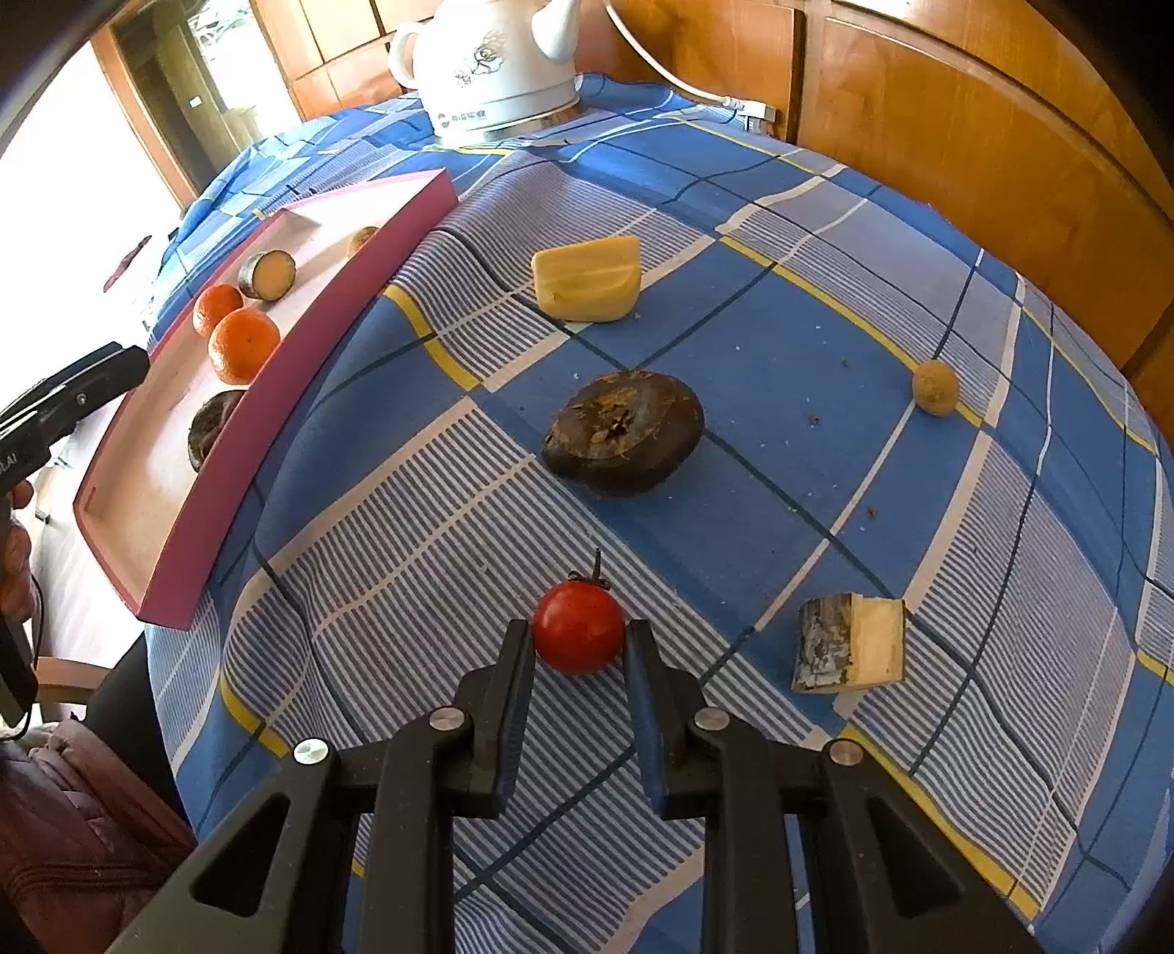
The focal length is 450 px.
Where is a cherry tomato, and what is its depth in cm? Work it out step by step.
Location: (577, 627)
Opposite edges: (559, 583), (595, 671)
Size in the image = √((595 − 559)² + (671 − 583)²) = 95 px
Physical size ≈ 2.5 cm
Distance from the camera = focal length × physical size / size in the image = 450 × 2.5 / 95 = 11.8 cm
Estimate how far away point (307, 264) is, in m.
0.244
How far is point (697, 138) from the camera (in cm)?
25.8
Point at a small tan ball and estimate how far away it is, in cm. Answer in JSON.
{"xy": [935, 382], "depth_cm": 14.0}
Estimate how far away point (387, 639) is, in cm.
13.5
